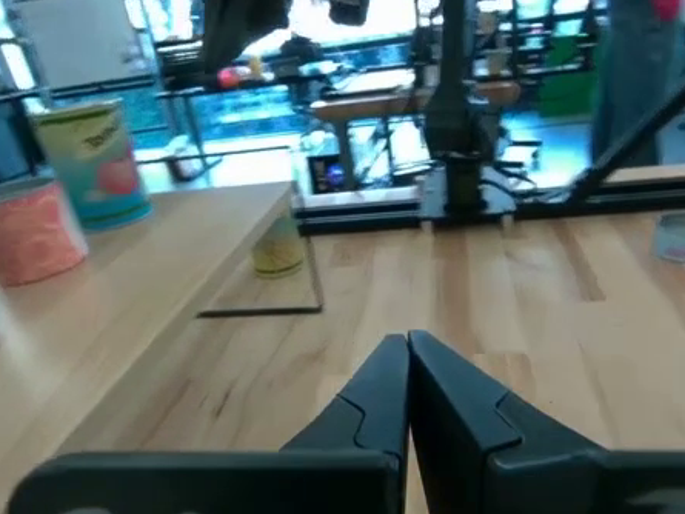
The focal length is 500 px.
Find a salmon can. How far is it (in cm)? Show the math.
Position in the image: (19, 223)
Edge pixels: (1, 185), (44, 277)
Size in pixels = √((44 - 1)² + (277 - 185)²) = 102 px
Actual size ≈ 6.9 cm
Depth = focal length · actual size / size in pixels = 500 · 6.9 / 102 = 33.8 cm
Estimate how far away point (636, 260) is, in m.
0.544
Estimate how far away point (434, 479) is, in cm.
8.2
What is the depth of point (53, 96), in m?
3.774
